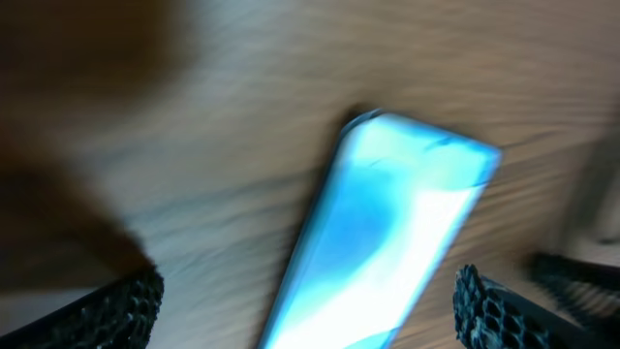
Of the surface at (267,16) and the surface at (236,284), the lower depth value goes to the surface at (267,16).
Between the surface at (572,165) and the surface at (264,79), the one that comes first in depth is the surface at (264,79).
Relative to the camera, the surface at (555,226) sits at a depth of 22 cm.
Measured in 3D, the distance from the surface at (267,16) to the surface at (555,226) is 24 cm.
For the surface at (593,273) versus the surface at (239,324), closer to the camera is the surface at (239,324).
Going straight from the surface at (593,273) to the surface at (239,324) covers 22 cm.
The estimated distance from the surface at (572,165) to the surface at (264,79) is 20 cm.
